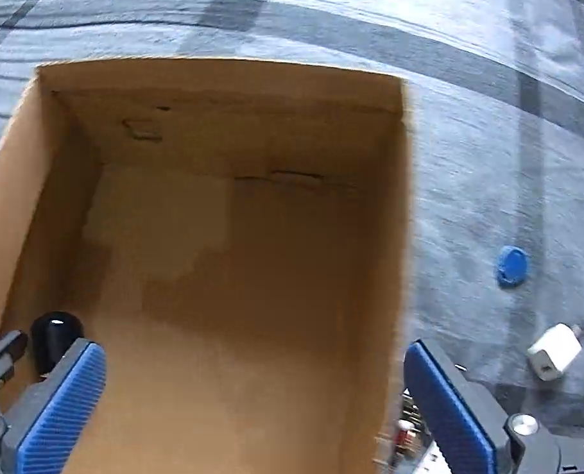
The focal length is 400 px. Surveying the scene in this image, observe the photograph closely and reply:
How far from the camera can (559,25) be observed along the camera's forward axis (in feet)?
1.213

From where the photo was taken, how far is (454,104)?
0.314 m

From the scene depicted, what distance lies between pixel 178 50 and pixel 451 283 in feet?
0.999

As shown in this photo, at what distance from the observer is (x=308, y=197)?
0.277 metres

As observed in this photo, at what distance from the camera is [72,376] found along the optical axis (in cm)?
9.0

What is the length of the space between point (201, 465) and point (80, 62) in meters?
0.255

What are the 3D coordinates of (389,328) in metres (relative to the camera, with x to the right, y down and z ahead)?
(0.041, 0.038, 0.161)

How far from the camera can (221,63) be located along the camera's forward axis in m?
0.179

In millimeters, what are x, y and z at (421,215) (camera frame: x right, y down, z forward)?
(95, -16, 278)

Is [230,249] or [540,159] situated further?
[540,159]

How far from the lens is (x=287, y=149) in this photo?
0.243m

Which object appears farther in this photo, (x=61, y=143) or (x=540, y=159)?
(x=540, y=159)

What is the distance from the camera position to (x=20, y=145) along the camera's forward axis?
0.183 m

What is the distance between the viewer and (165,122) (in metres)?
0.228

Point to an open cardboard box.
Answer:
[393, 236]

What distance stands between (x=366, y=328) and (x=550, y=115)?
290 millimetres

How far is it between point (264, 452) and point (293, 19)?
0.367m

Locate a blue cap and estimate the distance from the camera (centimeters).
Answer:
(513, 263), 26.7 centimeters

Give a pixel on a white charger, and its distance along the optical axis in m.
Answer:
(554, 351), 0.225 m

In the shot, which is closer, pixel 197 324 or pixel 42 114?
pixel 42 114
